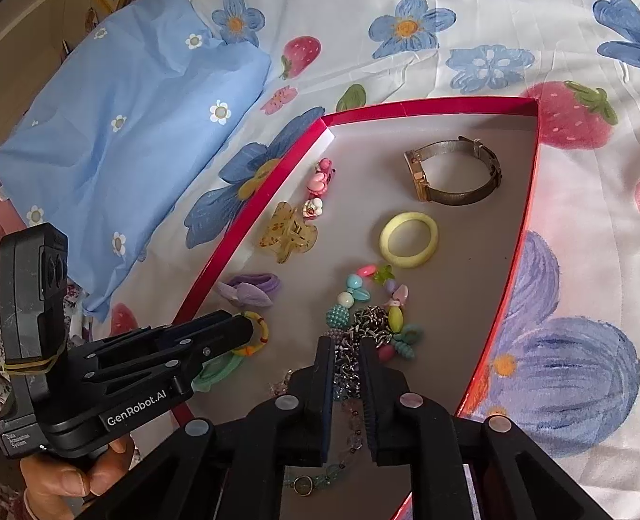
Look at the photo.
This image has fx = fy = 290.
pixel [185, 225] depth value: 39.3 centimetres
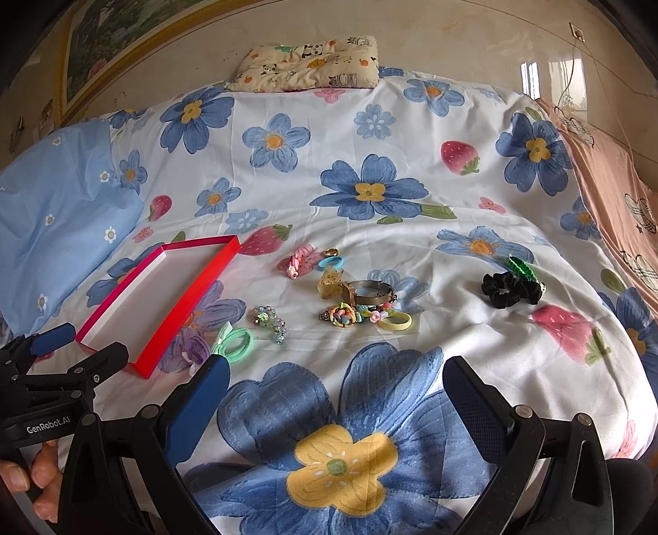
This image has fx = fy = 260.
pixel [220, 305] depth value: 32.9 centimetres
